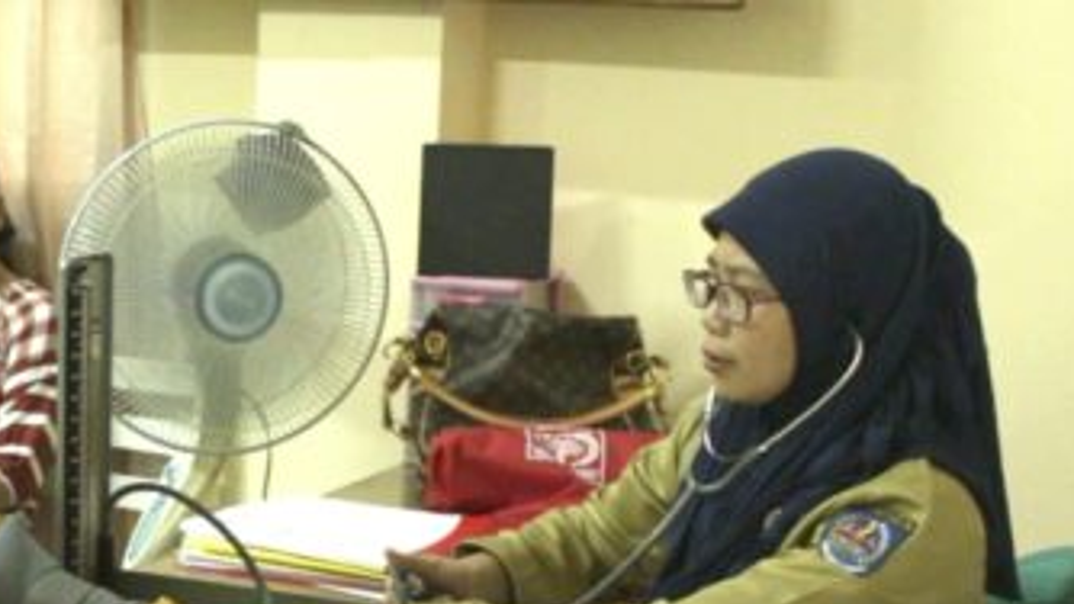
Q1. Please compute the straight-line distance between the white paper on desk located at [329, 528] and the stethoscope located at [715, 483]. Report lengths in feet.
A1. Roughly 1.3 feet

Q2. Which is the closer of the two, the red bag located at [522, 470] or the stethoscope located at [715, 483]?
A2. The stethoscope

